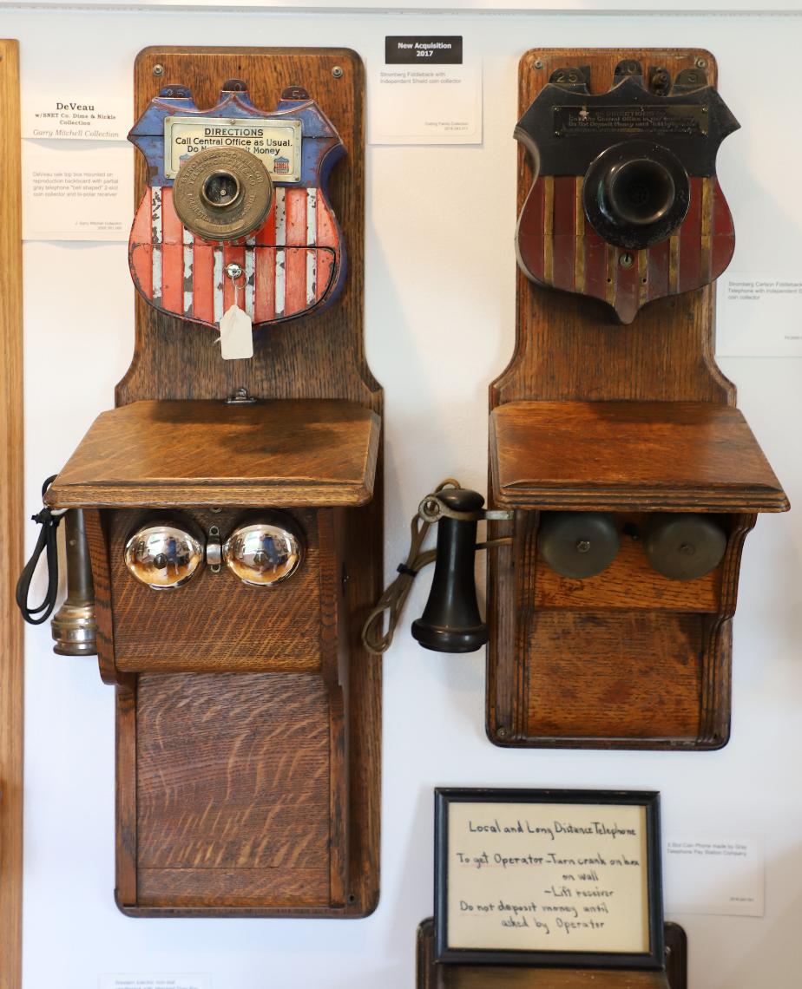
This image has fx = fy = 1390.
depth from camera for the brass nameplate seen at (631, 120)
1.28 meters
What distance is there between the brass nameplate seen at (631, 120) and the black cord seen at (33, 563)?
0.69 meters
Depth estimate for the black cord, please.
1.31 meters
